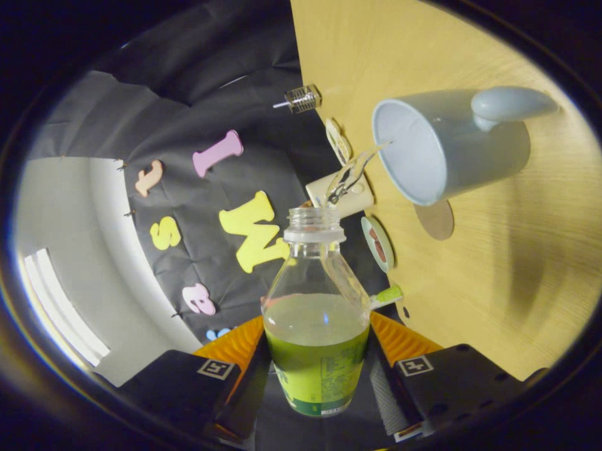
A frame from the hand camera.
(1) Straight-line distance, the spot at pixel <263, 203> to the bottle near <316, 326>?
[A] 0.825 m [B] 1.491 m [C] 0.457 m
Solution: A
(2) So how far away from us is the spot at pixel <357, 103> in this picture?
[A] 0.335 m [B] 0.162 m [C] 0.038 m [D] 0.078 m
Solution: A
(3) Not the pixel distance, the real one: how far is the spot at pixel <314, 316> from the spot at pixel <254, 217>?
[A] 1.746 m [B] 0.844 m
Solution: B
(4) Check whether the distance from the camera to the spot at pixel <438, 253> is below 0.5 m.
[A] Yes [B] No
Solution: A
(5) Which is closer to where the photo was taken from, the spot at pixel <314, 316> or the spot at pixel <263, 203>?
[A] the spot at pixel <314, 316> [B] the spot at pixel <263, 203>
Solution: A
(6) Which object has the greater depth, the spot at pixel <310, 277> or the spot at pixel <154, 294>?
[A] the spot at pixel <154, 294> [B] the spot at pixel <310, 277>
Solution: A
